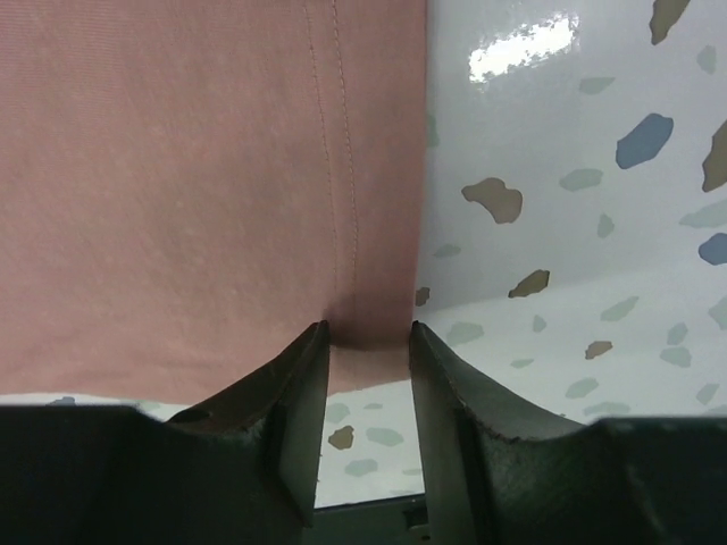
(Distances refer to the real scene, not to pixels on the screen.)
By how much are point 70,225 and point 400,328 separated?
113mm

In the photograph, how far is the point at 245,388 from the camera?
89mm

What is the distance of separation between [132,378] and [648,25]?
0.210 metres

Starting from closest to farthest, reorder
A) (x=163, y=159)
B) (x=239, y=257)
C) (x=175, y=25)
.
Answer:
(x=175, y=25) < (x=163, y=159) < (x=239, y=257)

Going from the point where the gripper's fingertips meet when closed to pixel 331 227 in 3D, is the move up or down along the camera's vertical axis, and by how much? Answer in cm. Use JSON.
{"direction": "up", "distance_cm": 3.4}

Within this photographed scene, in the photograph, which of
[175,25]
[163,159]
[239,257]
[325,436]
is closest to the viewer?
[175,25]

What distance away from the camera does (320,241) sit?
14.0cm

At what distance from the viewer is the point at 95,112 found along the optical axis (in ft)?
0.385

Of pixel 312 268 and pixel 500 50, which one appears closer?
pixel 500 50

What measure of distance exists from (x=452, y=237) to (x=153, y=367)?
0.131 meters

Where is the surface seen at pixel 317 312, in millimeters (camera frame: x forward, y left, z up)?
(158, 19, -12)

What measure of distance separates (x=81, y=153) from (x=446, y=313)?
0.407ft

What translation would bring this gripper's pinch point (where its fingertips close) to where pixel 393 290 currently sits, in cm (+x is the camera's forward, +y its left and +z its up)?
(0.1, -0.8, 1.4)

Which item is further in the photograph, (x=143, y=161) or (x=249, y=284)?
(x=249, y=284)

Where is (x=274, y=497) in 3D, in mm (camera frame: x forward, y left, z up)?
(63, 14, -31)

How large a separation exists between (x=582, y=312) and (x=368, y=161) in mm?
94

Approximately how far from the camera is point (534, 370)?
17.8 cm

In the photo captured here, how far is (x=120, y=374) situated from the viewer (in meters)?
0.185

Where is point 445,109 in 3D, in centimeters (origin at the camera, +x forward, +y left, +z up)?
(11.5, -1.9, 4.4)

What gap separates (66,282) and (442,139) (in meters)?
0.136

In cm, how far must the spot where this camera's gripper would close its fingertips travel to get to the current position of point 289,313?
3.0

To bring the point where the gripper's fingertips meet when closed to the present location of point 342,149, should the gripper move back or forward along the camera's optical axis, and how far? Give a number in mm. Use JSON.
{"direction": "back", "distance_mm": 28}

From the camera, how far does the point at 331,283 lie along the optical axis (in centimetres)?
15.0

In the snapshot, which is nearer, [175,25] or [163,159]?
[175,25]

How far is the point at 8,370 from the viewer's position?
18.7cm

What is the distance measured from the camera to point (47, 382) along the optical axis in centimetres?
19.0

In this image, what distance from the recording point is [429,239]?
0.140m
